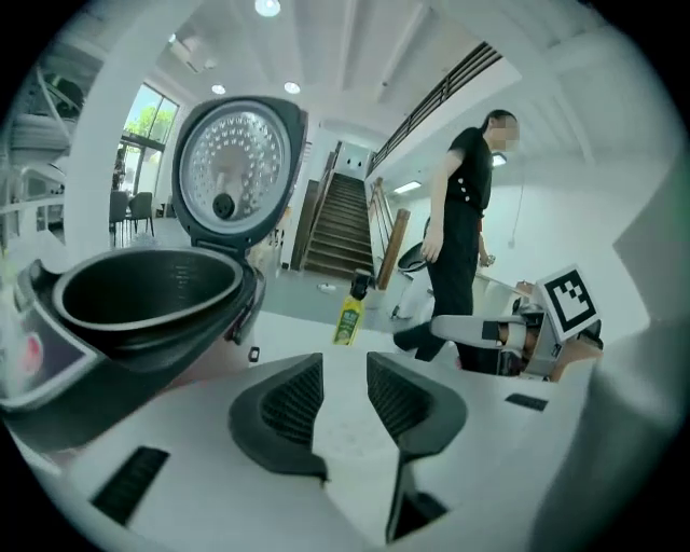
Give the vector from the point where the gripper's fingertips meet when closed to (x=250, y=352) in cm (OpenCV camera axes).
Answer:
(-15.3, 6.5, 10.6)

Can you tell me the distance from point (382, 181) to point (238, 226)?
15.700 feet

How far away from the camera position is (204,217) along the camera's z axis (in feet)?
0.788

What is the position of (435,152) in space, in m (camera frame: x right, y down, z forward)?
(1.463, -2.005, 2.098)

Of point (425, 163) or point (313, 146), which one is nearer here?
point (313, 146)

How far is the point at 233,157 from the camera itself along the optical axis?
21.0cm

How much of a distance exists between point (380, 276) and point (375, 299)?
50.7cm

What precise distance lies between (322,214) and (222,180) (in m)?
3.492

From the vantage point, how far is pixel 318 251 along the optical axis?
106.21 inches

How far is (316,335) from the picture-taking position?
42.8cm

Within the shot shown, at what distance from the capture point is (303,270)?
2.445 m

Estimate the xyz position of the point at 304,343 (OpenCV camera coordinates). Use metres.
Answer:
(-0.103, 0.173, 0.386)

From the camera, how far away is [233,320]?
13.9cm

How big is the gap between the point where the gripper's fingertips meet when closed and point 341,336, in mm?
272

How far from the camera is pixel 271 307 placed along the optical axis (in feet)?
4.687

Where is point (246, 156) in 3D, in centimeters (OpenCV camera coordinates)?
(-16.5, -19.7, 21.2)

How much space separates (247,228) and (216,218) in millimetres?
73

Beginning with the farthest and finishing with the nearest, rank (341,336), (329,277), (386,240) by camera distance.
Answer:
(386,240) → (329,277) → (341,336)

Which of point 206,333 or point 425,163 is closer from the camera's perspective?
point 206,333

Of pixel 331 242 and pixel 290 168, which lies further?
pixel 331 242

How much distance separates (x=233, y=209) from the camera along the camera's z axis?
245 mm

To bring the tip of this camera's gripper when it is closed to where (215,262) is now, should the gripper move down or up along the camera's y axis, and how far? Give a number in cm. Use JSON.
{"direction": "up", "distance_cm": 7.4}

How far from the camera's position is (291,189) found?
235mm

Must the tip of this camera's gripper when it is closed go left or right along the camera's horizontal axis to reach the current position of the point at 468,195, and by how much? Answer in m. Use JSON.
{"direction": "right", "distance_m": 0.536}

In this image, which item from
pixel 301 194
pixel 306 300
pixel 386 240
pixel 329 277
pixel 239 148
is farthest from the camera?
pixel 386 240

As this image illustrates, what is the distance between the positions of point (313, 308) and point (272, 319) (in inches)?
45.58

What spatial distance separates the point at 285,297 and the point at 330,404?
1.530 meters
